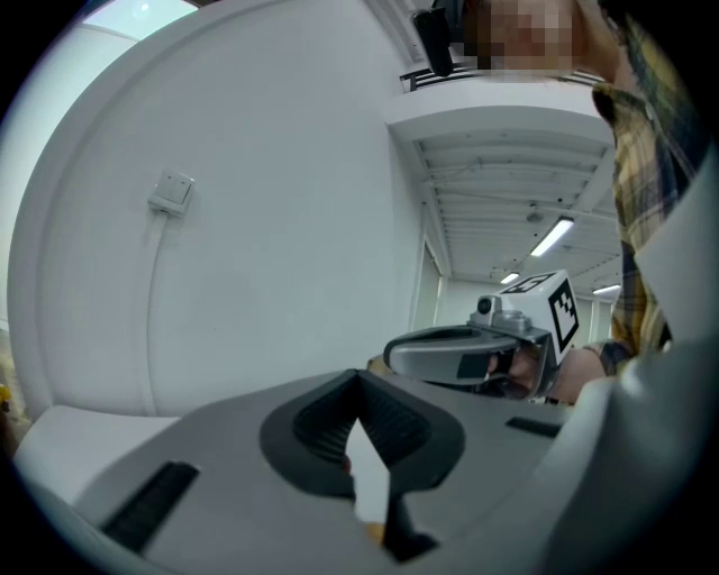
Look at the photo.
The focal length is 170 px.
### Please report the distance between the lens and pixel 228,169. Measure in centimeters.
32.7

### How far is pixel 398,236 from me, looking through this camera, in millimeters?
1303

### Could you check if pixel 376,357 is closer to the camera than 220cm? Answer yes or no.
yes

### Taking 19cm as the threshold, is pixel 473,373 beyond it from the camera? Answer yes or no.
no

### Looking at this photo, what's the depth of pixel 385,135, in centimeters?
100.3

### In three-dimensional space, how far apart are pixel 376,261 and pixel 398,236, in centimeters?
41.2

